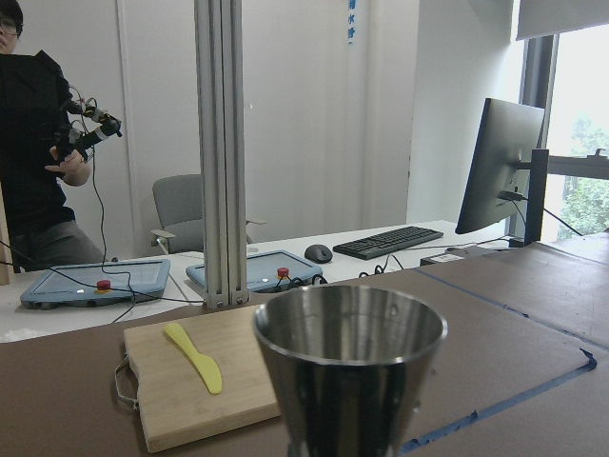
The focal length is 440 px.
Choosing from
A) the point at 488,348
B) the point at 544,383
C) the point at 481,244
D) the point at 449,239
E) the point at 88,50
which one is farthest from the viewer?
the point at 88,50

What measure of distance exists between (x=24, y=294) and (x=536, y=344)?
3.248 feet

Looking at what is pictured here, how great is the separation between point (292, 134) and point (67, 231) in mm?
1694

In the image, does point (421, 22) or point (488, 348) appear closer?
point (488, 348)

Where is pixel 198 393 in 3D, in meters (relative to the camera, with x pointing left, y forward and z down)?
(0.108, 0.448, 0.165)

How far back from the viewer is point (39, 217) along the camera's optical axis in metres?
1.423

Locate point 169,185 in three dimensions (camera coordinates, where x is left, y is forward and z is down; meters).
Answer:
(0.705, 2.310, -0.239)

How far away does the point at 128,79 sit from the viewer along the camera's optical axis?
2.306m

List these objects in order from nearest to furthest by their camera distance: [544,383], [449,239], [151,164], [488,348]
1. [544,383]
2. [488,348]
3. [449,239]
4. [151,164]

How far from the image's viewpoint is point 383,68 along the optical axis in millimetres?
2514

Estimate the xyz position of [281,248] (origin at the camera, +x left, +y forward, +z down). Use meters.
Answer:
(0.078, 1.439, 0.055)

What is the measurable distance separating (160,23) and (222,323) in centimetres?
220.1

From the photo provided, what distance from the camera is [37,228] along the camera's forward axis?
4.644 feet

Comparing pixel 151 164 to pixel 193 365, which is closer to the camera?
pixel 193 365

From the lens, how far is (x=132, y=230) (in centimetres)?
247.7

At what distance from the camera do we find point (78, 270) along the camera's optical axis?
3.636ft

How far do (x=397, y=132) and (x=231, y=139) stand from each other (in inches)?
78.65

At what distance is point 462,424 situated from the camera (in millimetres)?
435

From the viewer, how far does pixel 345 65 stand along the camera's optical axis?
107.31 inches

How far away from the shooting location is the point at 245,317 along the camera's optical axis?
24.90 inches

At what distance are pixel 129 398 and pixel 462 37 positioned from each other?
259.8 centimetres

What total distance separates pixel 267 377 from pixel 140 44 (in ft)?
7.510
